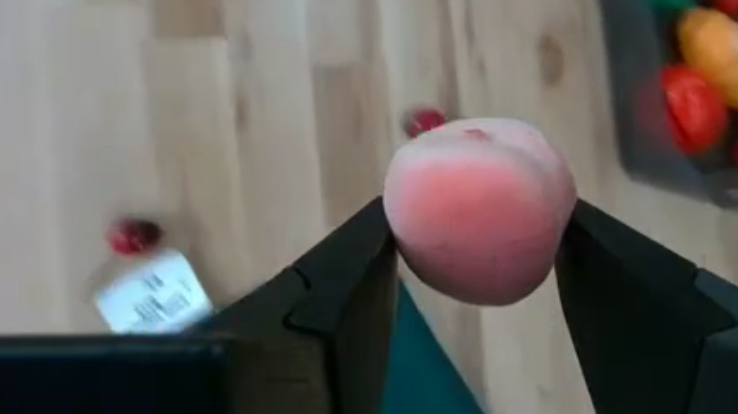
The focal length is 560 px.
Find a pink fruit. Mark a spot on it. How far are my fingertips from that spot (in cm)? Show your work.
Where the fingertips would meet: pixel (485, 226), depth ≈ 11.0 cm
Pink fruit: pixel (477, 177), depth ≈ 8.4 cm
Forward = object depth − fingertip depth = 8.4 − 11.0 = -2.6 cm
Right of the fingertips ≈ -0.4 cm
Down from the fingertips ≈ -1.2 cm
Straight-line distance = √(forward² + right² + down²) = √((-2.6)² + (-0.4)² + (-1.2)²) = 2.9 cm
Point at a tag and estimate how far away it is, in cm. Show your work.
Pixel: (153, 301)
Edges: (110, 326), (196, 277)
Size in pixels = √((196 − 110)² + (326 − 277)²) = 99 px
Physical size ≈ 5.0 cm
Distance = focal length × physical size / size in pixels = 560 × 5.0 / 99 = 28.3 cm
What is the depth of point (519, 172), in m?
0.08
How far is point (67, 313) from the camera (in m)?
0.28
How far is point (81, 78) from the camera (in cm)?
29.0
